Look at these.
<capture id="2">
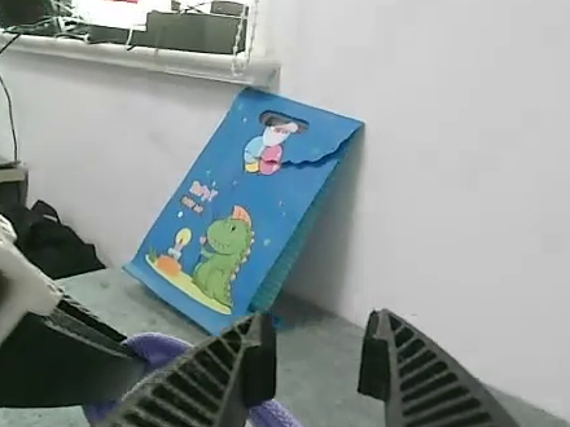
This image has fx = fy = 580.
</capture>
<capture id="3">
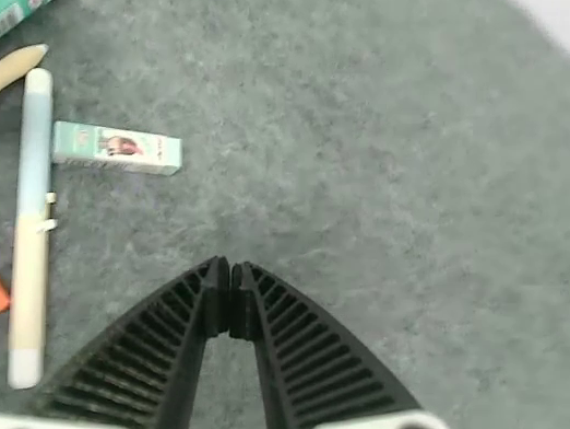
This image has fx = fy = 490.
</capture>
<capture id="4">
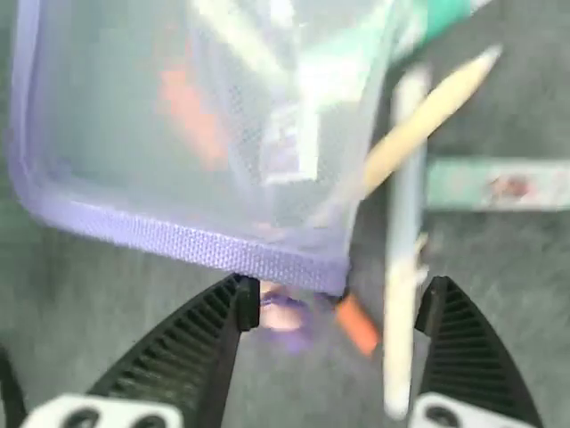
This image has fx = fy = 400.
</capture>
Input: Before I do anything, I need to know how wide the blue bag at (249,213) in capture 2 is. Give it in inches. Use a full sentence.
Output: The true width of the blue bag at (249,213) in capture 2 is 9.9 inches.
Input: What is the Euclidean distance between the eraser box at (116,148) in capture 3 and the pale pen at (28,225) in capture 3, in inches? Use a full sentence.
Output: The segment joining the eraser box at (116,148) in capture 3 and the pale pen at (28,225) in capture 3 has a length of 2.0 inches.
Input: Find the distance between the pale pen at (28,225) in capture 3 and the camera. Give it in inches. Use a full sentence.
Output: The z-distance from the camera to the pale pen at (28,225) in capture 3 is 8.1 inches.
